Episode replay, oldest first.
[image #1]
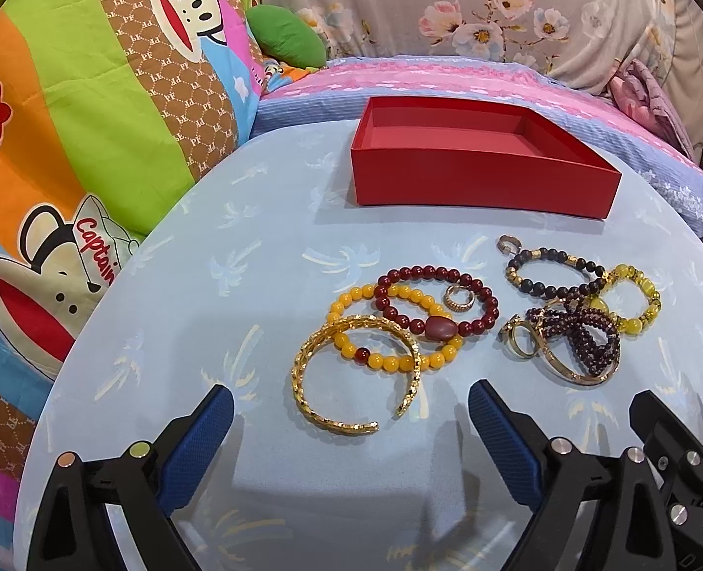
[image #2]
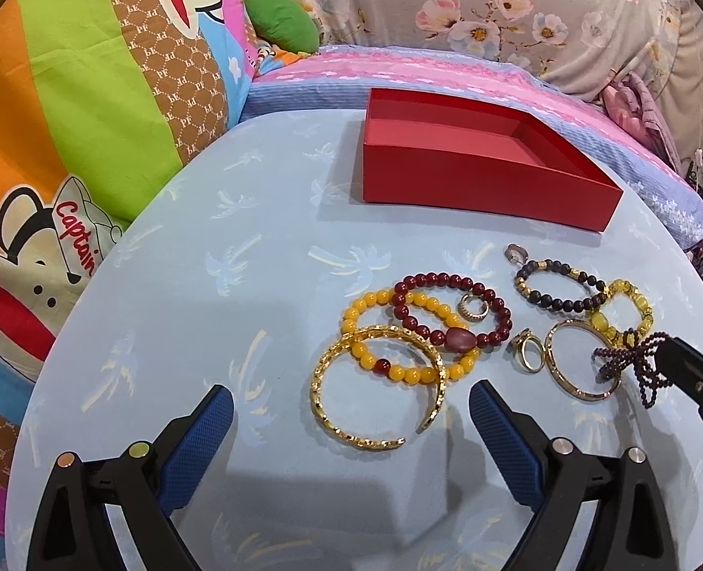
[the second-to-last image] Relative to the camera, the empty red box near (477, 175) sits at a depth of 0.206 m.
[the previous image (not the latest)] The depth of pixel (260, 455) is 0.113 m.
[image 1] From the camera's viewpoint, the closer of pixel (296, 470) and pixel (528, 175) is pixel (296, 470).
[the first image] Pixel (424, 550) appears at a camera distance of 0.079 m.
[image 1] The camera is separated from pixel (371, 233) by 0.215 m.
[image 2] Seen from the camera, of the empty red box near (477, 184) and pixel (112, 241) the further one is pixel (112, 241).
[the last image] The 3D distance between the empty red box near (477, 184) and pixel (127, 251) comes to 0.284 m.
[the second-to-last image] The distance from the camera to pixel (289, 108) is 0.497 m.
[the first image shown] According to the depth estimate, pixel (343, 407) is 0.128 m from the camera.
